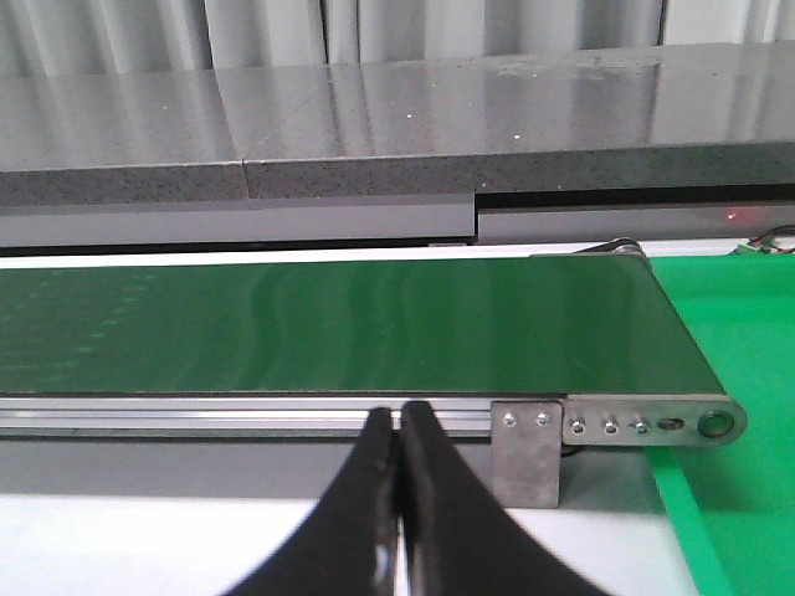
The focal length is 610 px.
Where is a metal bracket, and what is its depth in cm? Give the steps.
Position in the image: (526, 427)
Opposite edges: (492, 453), (560, 453)
Size in the image = 560 - 492 = 68 px
Actual size: about 3.4 cm
Depth = focal length * actual size / size in the image = 610 * 3.4 / 68 = 30.5 cm
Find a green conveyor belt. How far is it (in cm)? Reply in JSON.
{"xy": [729, 505], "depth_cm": 31.1}
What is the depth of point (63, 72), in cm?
111.3
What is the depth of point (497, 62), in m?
0.985
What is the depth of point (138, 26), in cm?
107.4
